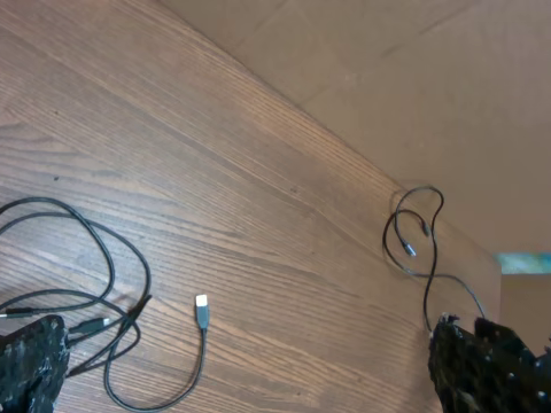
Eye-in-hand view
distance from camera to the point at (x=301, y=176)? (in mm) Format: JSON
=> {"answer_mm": 628}
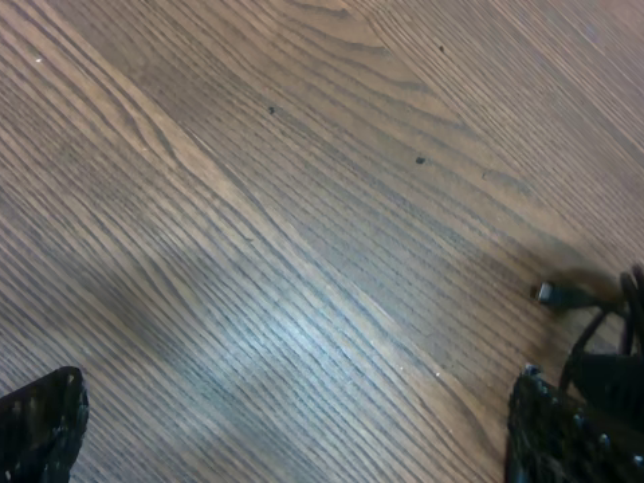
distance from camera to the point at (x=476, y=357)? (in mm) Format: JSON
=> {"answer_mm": 220}
